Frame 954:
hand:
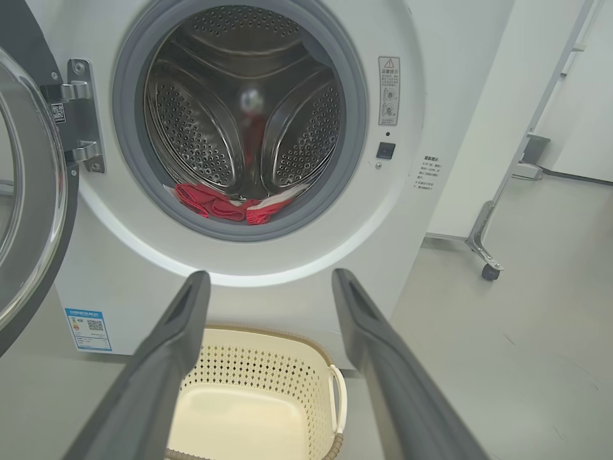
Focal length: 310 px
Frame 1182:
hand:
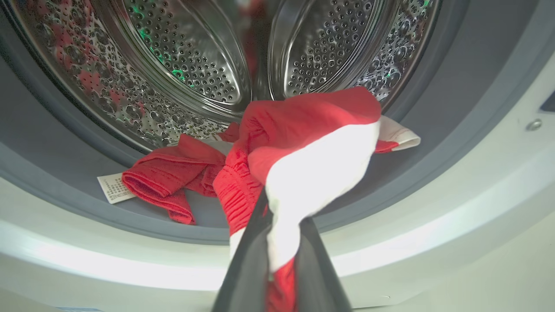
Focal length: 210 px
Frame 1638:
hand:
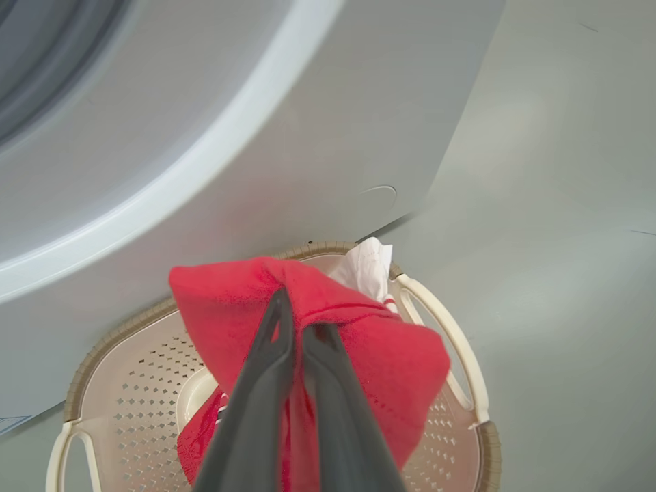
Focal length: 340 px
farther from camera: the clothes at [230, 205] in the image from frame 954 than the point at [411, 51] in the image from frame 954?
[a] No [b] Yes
b

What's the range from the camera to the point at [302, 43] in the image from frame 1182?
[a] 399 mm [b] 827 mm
a

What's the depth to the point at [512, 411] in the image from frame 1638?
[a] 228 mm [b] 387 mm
b

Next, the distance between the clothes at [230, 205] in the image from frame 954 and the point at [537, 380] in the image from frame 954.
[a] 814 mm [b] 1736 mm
a

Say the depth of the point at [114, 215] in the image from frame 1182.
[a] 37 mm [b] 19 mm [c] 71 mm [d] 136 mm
d

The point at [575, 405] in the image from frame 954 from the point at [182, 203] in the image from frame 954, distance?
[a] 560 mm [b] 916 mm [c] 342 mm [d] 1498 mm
b

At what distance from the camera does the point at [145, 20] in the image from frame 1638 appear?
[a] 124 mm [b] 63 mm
a

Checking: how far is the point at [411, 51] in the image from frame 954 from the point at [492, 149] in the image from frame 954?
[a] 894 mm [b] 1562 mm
a

